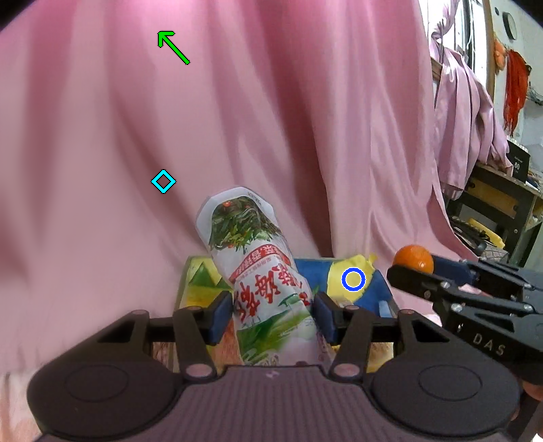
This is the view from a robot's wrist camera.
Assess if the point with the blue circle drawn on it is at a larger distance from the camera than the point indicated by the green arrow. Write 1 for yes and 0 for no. 1
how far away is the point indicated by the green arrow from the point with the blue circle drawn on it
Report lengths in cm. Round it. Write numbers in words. fifty-two centimetres
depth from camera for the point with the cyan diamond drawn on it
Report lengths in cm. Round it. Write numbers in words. thirty-five centimetres
